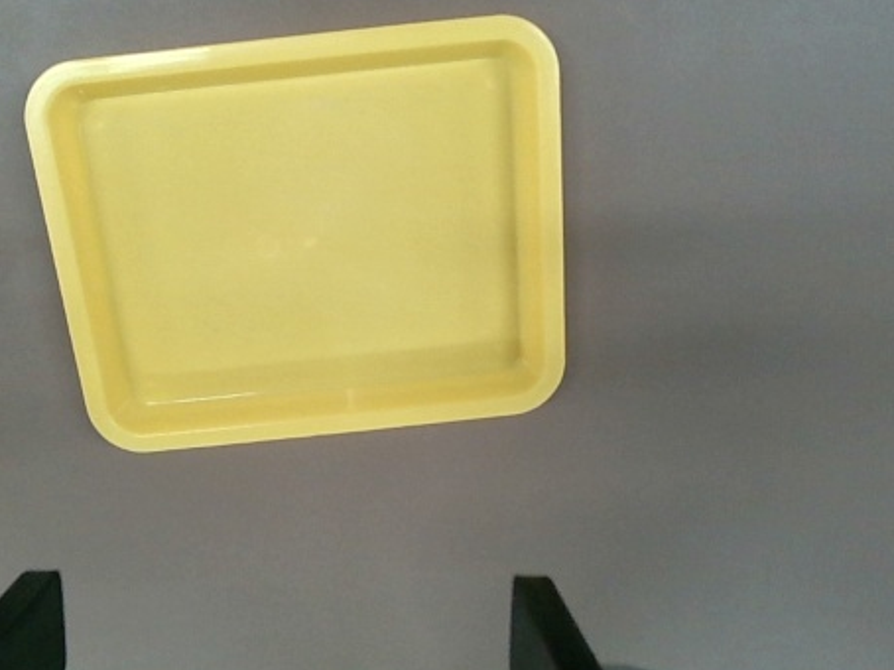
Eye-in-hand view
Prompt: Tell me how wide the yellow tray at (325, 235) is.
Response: 33.5 cm.

